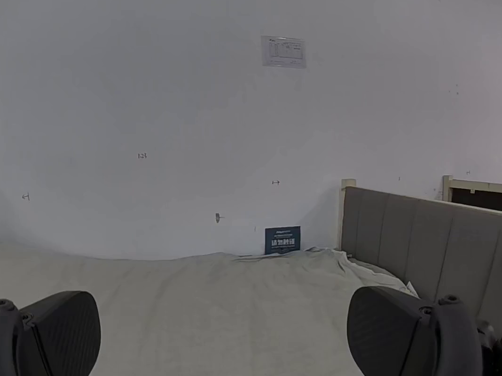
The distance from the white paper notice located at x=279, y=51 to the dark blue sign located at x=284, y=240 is 0.919 metres.
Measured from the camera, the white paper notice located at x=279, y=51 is 1.222 metres away.
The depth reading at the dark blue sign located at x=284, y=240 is 1.238 metres.
